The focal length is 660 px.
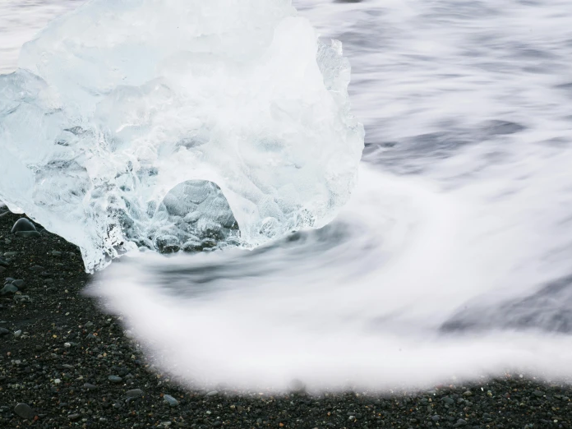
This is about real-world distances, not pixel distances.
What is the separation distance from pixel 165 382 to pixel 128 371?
0.16 metres

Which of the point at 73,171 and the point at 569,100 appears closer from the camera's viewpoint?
the point at 73,171

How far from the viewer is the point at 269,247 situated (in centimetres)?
357

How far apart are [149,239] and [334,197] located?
0.98 m

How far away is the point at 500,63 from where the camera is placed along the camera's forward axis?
695 centimetres

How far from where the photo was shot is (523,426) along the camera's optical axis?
229cm

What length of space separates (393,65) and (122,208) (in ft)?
15.0

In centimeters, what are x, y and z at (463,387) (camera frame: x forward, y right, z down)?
(251, 67, 66)

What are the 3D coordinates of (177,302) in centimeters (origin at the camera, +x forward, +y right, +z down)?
(311, -51, 41)

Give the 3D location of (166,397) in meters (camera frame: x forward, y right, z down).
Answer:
(2.42, -0.44, 0.67)

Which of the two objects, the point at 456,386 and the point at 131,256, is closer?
the point at 456,386

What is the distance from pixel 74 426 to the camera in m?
2.24

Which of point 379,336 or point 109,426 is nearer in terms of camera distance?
point 109,426

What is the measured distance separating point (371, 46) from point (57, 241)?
5254mm

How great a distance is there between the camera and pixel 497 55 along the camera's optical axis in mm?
7235

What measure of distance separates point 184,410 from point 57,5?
9.89 m

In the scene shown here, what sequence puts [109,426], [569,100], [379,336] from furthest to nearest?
[569,100], [379,336], [109,426]

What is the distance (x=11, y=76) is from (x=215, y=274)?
53.5 inches

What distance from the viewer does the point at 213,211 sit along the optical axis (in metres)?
3.46

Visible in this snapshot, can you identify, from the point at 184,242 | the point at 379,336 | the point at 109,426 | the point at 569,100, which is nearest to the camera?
the point at 109,426

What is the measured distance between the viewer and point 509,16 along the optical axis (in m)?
8.76

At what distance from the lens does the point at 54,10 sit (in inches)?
407

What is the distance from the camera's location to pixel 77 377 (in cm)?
248
